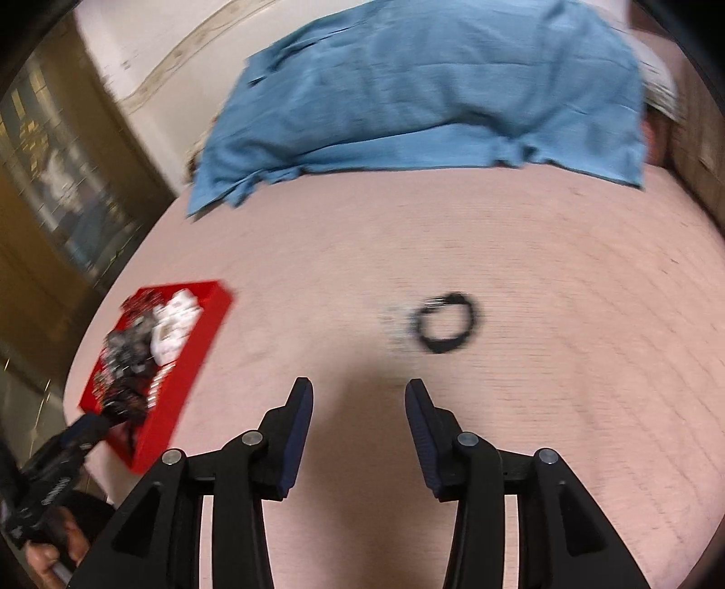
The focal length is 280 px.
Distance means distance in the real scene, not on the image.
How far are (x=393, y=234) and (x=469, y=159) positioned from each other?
205 mm

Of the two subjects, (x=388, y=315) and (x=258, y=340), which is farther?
(x=258, y=340)

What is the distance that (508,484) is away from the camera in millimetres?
62

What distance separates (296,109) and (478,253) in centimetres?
43.0

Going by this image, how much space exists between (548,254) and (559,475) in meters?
0.24

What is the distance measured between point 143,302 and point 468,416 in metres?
0.45

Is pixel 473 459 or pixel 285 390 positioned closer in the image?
pixel 473 459

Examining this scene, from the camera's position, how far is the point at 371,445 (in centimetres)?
17.9

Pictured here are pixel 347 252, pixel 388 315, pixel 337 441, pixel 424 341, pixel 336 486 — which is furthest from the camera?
pixel 347 252

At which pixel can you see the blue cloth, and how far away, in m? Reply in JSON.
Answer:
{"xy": [431, 91], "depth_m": 0.324}

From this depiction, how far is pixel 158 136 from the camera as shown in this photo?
2.709 ft

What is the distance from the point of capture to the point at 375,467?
168 millimetres

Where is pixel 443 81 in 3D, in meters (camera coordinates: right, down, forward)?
(0.133, -0.358, 0.303)

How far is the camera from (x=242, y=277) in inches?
13.49

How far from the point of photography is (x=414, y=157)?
1.291ft

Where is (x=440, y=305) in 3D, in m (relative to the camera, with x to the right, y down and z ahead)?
(0.071, -0.006, 0.232)

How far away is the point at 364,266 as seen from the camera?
0.29 m

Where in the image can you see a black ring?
(447,329)

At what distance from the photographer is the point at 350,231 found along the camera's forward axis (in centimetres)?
32.9
